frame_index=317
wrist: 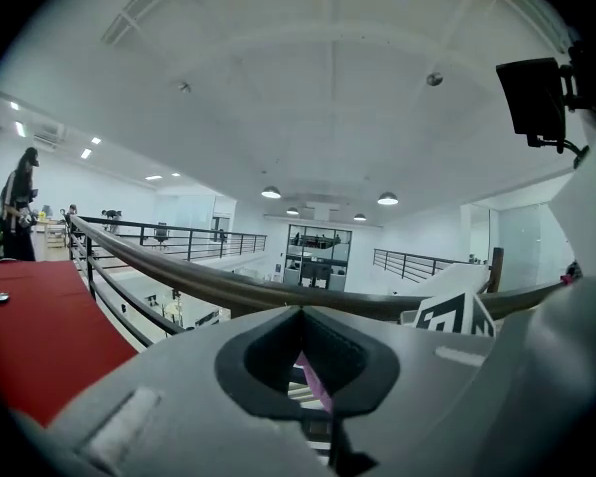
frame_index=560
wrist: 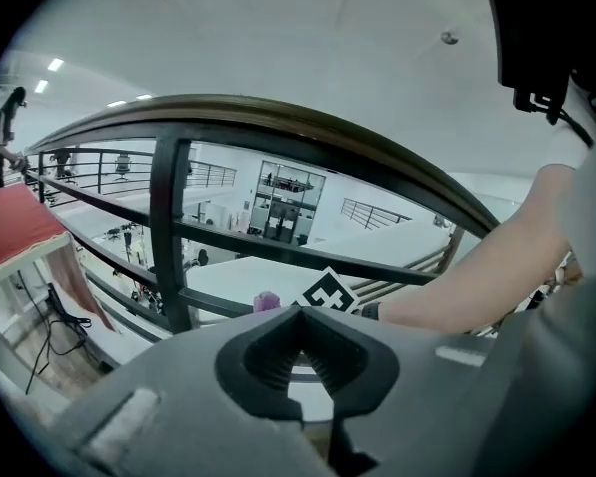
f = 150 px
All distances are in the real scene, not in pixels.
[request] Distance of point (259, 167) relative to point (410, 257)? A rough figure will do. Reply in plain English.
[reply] I'd say 7.2 meters.
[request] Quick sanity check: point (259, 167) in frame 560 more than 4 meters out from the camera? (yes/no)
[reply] yes
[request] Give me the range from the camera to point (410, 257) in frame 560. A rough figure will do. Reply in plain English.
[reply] Its depth is about 2.0 meters.
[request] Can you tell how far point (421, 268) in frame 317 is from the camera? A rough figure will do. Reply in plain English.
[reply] Point (421, 268) in frame 317 sits about 3.4 meters away.
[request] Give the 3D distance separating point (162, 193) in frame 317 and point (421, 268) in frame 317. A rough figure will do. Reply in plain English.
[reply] Around 10.2 meters.
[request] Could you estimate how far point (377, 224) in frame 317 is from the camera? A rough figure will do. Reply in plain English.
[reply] That's 6.9 meters.
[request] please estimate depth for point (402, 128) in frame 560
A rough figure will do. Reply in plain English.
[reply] I'd say 3.1 meters.
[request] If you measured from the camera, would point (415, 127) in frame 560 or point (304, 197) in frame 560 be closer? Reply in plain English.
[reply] That's point (415, 127) in frame 560.
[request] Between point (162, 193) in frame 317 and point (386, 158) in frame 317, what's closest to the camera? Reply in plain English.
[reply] Closer: point (386, 158) in frame 317
